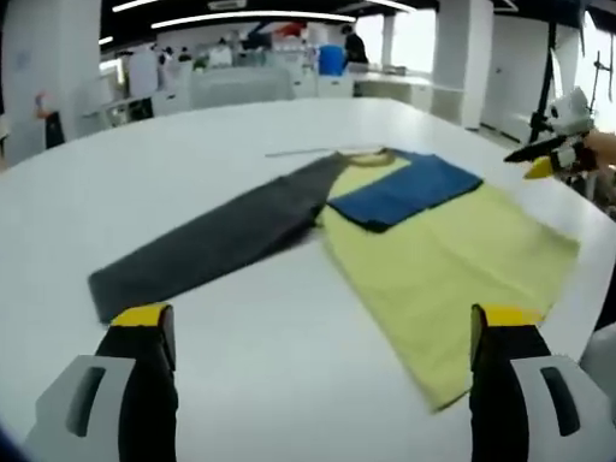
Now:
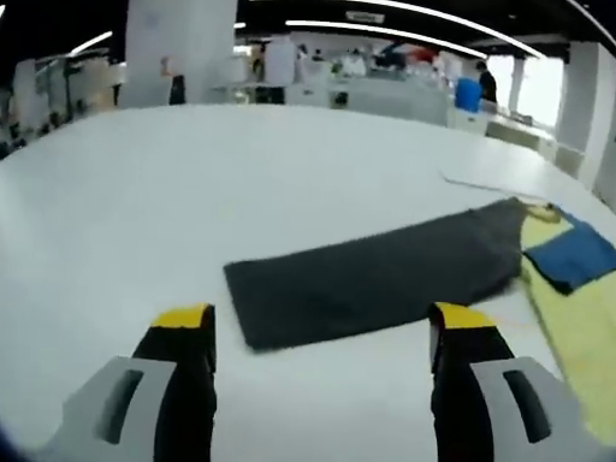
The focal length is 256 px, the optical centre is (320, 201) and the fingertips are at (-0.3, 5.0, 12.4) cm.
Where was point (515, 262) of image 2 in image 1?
[311, 214]
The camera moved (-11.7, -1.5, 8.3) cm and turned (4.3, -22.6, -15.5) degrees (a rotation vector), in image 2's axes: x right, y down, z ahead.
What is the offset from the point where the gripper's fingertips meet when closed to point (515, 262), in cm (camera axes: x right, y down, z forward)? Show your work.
In image 1: (311, 214)
Lens distortion: too large to triangulate
Estimated depth ≈ 22.7 cm
Right of the camera ≈ 22.6 cm
Down from the camera ≈ 7.1 cm
From the fingertips = (right, down, depth) - fingertips = (22.6, 7.1, 22.7) - (-0.3, 5.0, 12.4) = (22.9, 2.1, 10.3) cm
Would closing now pinch that exact spot? no
